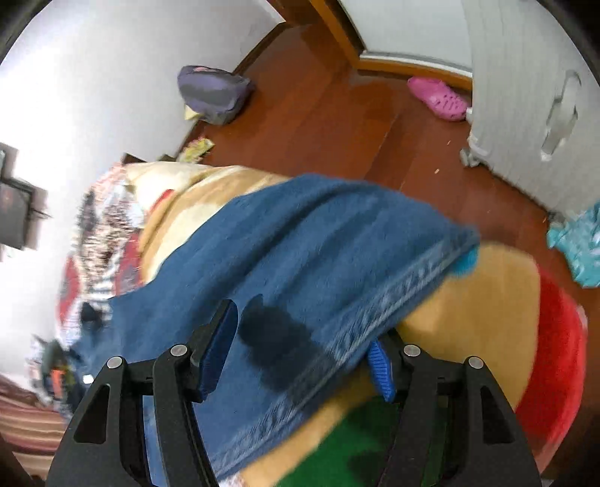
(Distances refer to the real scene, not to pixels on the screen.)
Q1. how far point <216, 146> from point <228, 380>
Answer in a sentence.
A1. It comes to 125.9 centimeters.

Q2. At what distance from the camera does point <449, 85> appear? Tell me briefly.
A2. 47.8 centimeters or so.

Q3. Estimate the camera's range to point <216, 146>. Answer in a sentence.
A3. It's 112.9 centimeters away.

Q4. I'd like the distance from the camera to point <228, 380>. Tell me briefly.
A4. Somewhere near 11.0 centimeters.

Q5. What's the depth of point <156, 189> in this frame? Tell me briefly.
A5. Depth: 38.5 centimeters.

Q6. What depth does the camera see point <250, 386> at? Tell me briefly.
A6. Roughly 10.1 centimeters from the viewpoint.

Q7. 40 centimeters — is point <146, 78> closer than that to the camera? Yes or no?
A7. no

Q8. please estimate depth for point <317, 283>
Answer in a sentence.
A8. It's roughly 11.3 centimeters from the lens.

